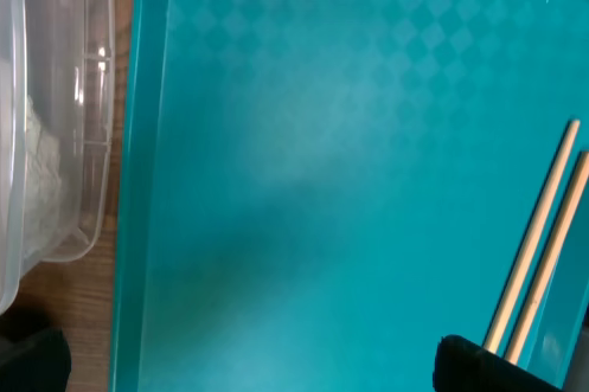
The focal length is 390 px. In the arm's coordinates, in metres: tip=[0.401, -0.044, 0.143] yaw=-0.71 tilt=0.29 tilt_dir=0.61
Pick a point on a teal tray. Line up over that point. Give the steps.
Teal tray: pixel (345, 124)
Spot straight below the gripper: (235, 227)
Gap right in the picture: about 0.066 m
Gap up in the picture: about 0.062 m
Picture right, in the arm's axes = (cos(yaw), sin(yaw)) = (cos(-0.71), sin(-0.71)) = (0.758, -0.652)
Picture up, in the arm's axes = (-sin(yaw), cos(yaw)) = (0.652, 0.758)
Move = gap right * picture right + gap up * picture up = 0.066 * (0.758, -0.652) + 0.062 * (0.652, 0.758) = (0.090, 0.004) m
Target = tip + move = (0.401, -0.044) + (0.090, 0.004) = (0.491, -0.040) m
Distance to move = sqrt(0.090^2 + 0.004^2) = 0.090 m
Lined up to begin with (within 0.02 m)? 0.090 >= 0.02, so no
